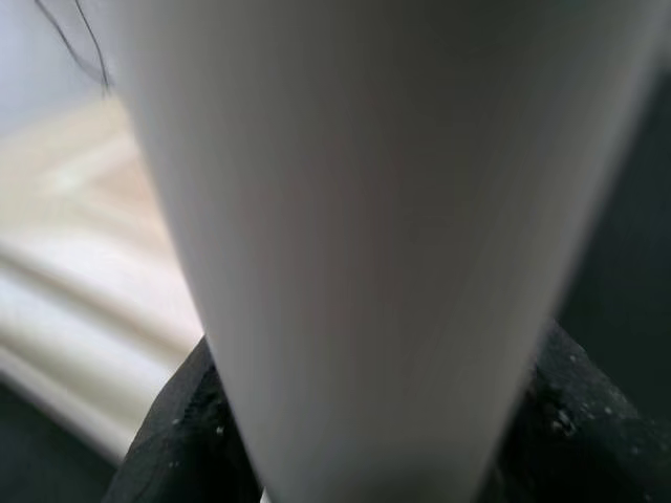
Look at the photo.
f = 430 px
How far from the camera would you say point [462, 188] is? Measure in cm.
about 4.9 centimetres
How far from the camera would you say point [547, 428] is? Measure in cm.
about 6.1 centimetres
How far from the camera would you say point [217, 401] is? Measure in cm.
about 6.4 centimetres
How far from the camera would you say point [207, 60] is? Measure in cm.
about 4.9 centimetres
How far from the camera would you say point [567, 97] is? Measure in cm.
about 8.1 centimetres
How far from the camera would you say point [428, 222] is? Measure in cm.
about 5.0 centimetres
